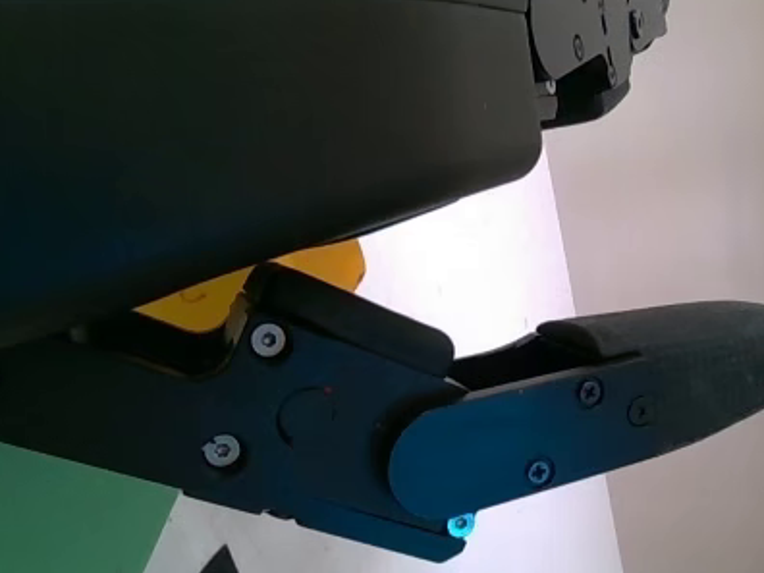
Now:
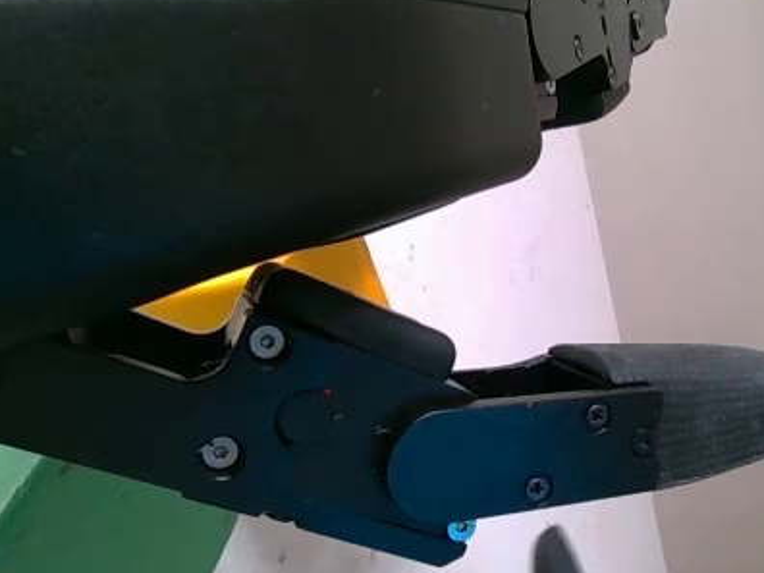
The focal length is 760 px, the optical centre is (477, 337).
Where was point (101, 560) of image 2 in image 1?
[48, 491]
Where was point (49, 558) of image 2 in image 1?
out of view
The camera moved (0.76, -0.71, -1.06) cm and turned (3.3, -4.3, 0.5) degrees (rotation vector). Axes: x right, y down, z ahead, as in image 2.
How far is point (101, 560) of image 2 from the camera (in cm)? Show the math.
In image 1: (48, 491)
Lens distortion: small
With the camera's turn undone = (48, 491) rotated by (-3.3, 4.3, -0.5) degrees = (117, 534)
Parallax in y = 534 − 560 = -26 px
Pixels from centre = 534 − 337 = 197 px
Depth = (focal length × move down − pixels from centre × move ahead) ÷ parallax = (760 × (-0.71) − 197 × (-1.06)) ÷ (-26) = (-539.6 − (-208.82)) ÷ (-26) = -330.78 ÷ (-26) = 12.7 cm
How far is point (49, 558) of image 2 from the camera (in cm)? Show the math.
In image 1: out of view, so can't triangulate
Estimated depth ≈ 11.3 cm
